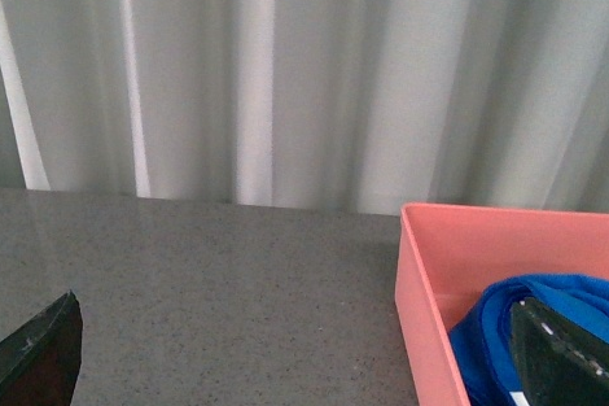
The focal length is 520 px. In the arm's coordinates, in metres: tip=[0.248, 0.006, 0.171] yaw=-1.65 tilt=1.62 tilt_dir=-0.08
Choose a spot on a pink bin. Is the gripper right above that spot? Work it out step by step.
Pink bin: pixel (438, 343)
Spot straight below the gripper: below the picture
Error right in the picture ≈ 0.120 m
Error up in the picture ≈ 0.185 m
Picture right, in the arm's axes = (cos(yaw), sin(yaw)) = (cos(-1.65), sin(-1.65)) = (-0.079, -0.997)
Picture up, in the arm's axes = (-sin(yaw), cos(yaw)) = (0.997, -0.079)
Move = error right × picture right + error up × picture up = 0.120 × (-0.079, -0.997) + 0.185 × (0.997, -0.079) = (0.175, -0.134) m
New position = tip + move = (0.248, 0.006) + (0.175, -0.134) = (0.423, -0.128) m
Length of the move = √(0.175² + (-0.134)²) = 0.220 m
Lined up (within 0.02 m)? 0.220 ≥ 0.02, so no
